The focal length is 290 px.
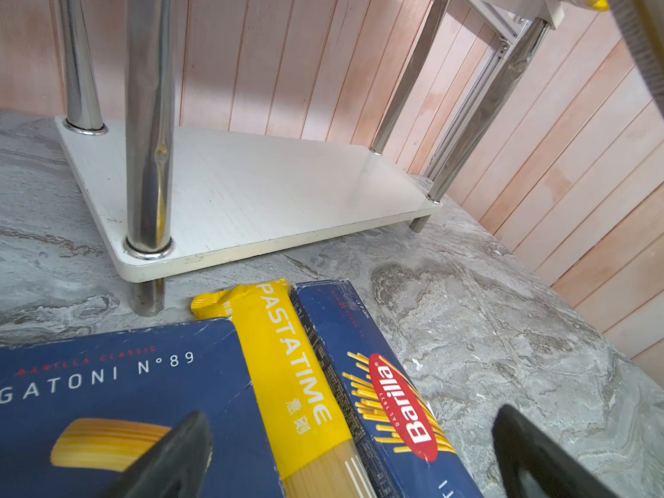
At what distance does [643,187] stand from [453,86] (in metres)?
0.471

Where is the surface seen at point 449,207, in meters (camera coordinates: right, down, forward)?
(0.311, -0.101, 0.751)

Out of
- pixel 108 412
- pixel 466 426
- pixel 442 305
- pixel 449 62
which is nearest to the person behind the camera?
pixel 108 412

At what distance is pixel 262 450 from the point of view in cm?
14.4

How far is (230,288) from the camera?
11.67 inches

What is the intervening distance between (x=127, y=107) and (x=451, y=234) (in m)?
0.589

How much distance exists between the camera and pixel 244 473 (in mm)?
136

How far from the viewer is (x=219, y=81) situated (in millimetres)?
490

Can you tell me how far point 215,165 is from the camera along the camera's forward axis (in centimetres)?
32.5

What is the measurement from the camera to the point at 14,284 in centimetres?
23.0

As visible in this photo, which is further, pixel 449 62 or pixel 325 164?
pixel 449 62

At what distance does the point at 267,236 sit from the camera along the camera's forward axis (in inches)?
10.75

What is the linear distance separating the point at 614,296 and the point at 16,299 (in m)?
0.943

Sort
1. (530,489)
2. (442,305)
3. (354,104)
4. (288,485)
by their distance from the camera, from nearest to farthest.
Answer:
(530,489)
(288,485)
(442,305)
(354,104)

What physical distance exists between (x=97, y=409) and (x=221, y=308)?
0.373ft

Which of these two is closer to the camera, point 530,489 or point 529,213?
point 530,489

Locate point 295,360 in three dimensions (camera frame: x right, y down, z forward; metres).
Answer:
(-0.028, 0.081, 0.227)

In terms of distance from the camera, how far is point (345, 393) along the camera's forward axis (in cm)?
22.6

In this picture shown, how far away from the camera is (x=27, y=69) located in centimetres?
38.3

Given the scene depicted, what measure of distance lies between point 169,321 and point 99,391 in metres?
0.111

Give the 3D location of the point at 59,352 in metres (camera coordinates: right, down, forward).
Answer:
(-0.131, 0.047, 0.147)

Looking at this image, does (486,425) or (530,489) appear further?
(486,425)

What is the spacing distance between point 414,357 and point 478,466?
108 millimetres
